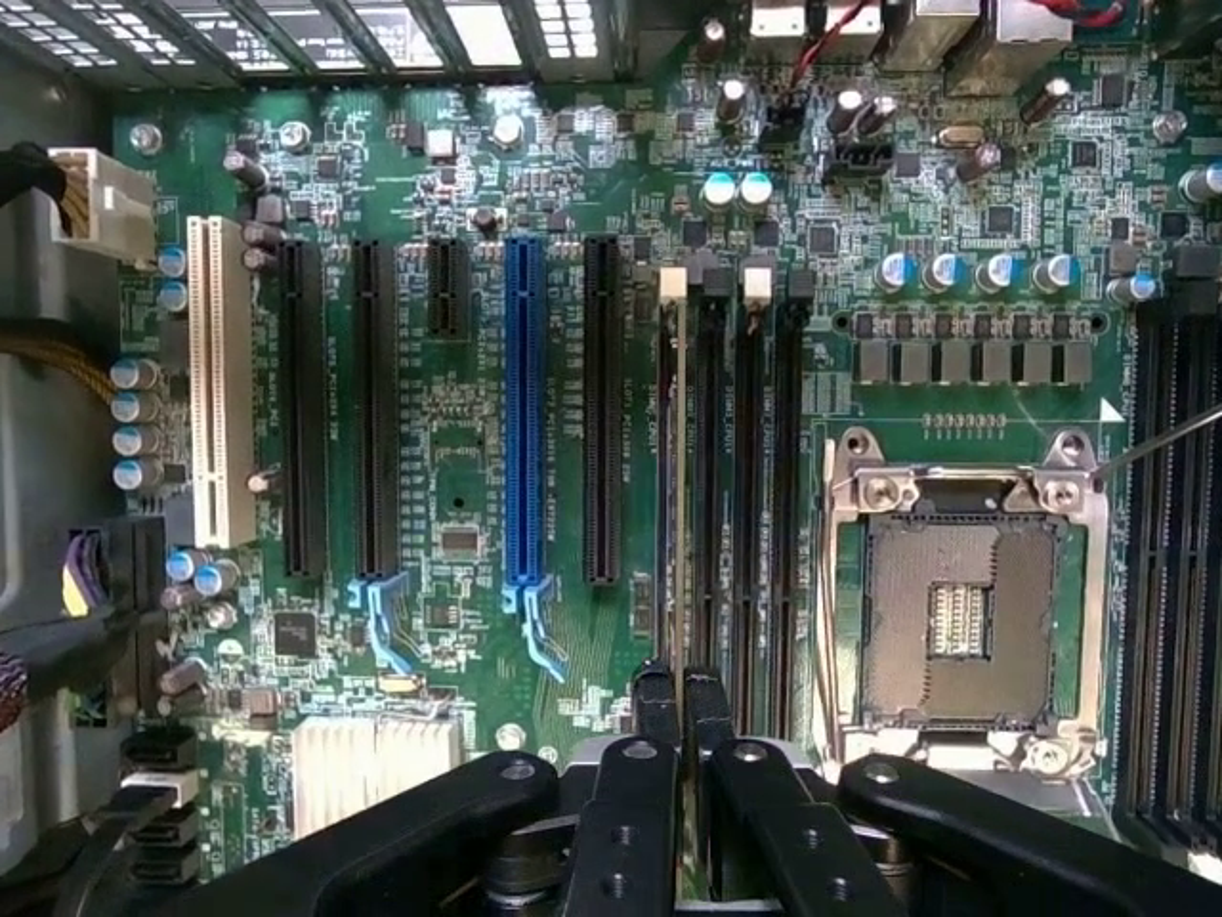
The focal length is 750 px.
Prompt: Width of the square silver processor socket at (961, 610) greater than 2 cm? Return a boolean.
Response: True

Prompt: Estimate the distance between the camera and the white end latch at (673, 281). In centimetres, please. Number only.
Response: 18.1

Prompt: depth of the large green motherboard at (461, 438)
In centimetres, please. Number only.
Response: 20.5

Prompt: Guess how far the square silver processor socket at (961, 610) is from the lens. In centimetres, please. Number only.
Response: 19.9

